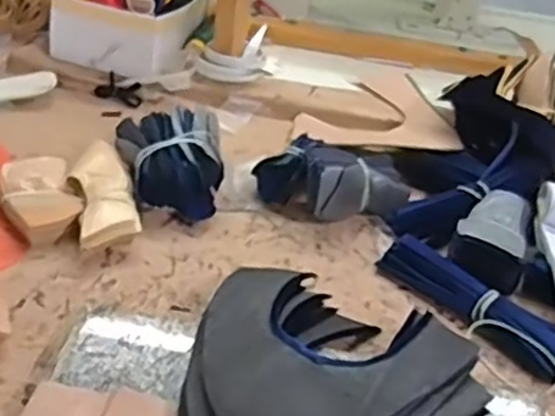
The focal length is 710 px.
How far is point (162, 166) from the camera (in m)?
0.75
